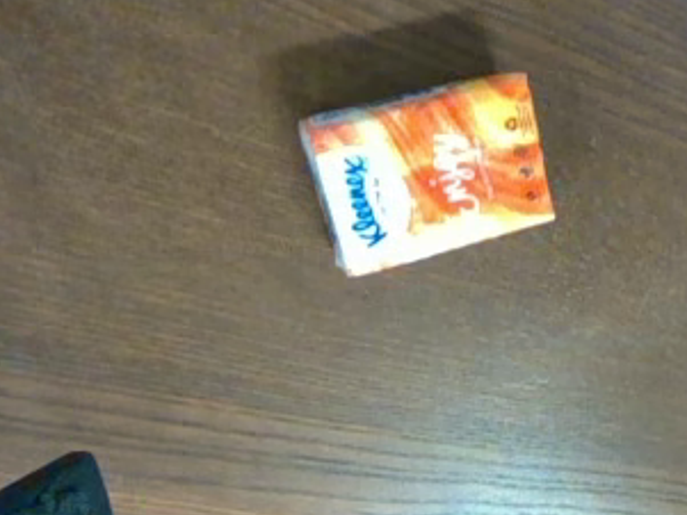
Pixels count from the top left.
Input: Which sits further from the lens, point (x=478, y=167) or point (x=475, y=386)?
Output: point (x=475, y=386)
Input: Compute the norm of the vector from point (x=475, y=386) to point (x=423, y=240). Round it.
Output: 0.08 meters
Input: Estimate how far from the lens point (x=215, y=247) is. Round it.
Output: 0.27 meters
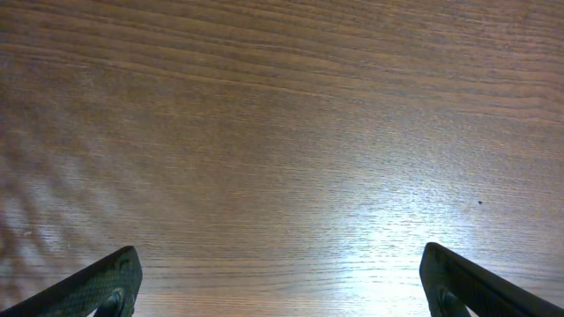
Input: Compute the norm of the vector from point (x=444, y=124) to point (x=155, y=276). Round it.
Output: 0.25 meters
Input: Estimate how far from the lens point (x=314, y=265) is. Round it.
Output: 0.24 meters
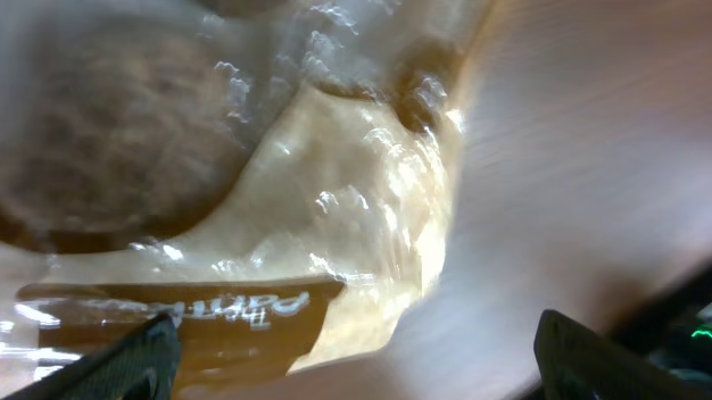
Input: Compute the norm of the vector from point (x=145, y=151) to point (x=196, y=349). Round it.
Output: 0.07 meters
Input: Estimate how far from the lens point (x=217, y=77) is. Round it.
Output: 0.09 meters
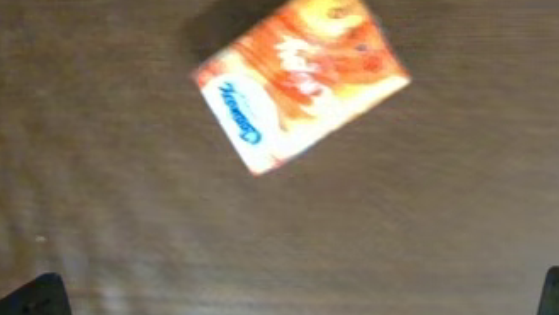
Input: Compute the norm of the vector from point (x=265, y=2) to point (x=539, y=111). Round it.
Output: 0.12 meters
Input: Estimate how far from the lens point (x=276, y=169) is. Round it.
Output: 0.26 meters
